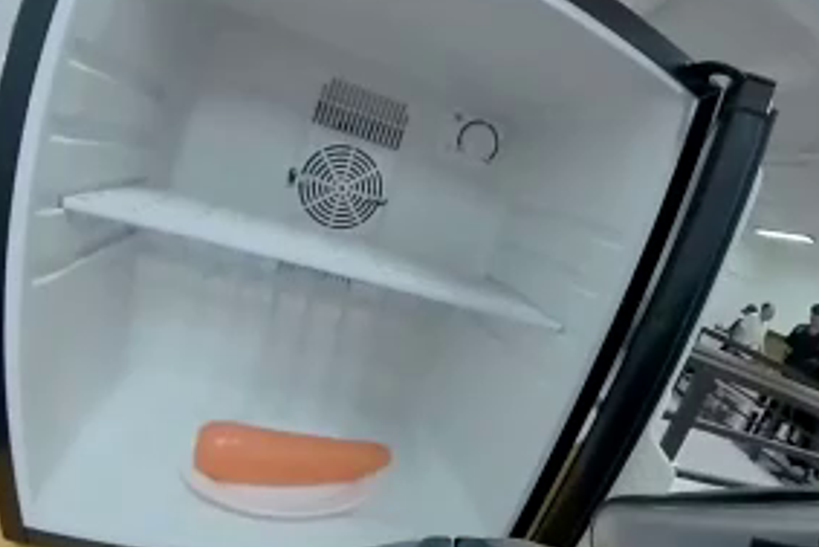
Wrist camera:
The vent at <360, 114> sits 398mm from the camera.
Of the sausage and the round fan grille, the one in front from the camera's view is the sausage.
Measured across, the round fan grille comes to 83mm.
